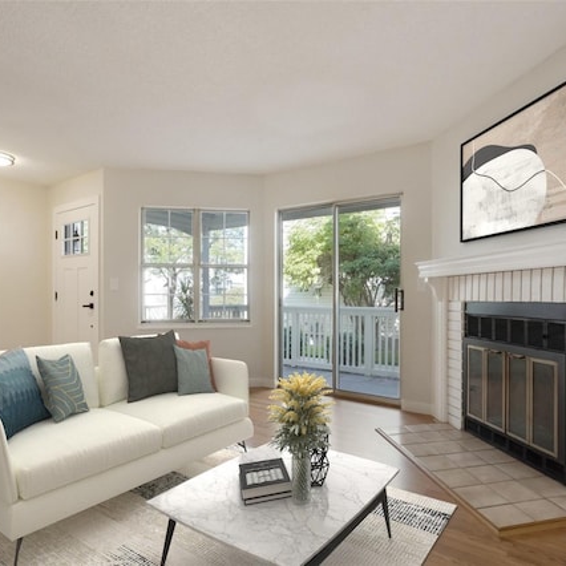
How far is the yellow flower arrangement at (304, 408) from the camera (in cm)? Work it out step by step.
Opposite edges: (298, 372), (298, 455)
Physical size ≈ 33.5 cm
Apparent size = 455 - 372 = 83 px
Focal length ≈ 410 px
Depth = focal length × physical size / apparent size = 410 × 33.5 / 83 = 165.5 cm
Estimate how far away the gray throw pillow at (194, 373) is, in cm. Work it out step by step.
Opposite edges: (194, 348), (194, 394)
Physical size ≈ 32.1 cm
Apparent size = 394 - 348 = 46 px
Depth = focal length × physical size / apparent size = 410 × 32.1 / 46 = 286.1 cm
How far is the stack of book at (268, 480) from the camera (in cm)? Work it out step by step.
Opposite edges: (239, 484), (289, 476)
Physical size ≈ 21.2 cm
Apparent size = √((289 - 239)² + (484 - 476)²) = 51 px
Depth = focal length × physical size / apparent size = 410 × 21.2 / 51 = 170.4 cm
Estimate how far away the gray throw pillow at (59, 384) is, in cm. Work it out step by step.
Opposite edges: (39, 356), (57, 422)
Physical size ≈ 37.9 cm
Apparent size = √((57 - 39)² + (422 - 356)²) = 68 px
Depth = focal length × physical size / apparent size = 410 × 37.9 / 68 = 228.5 cm
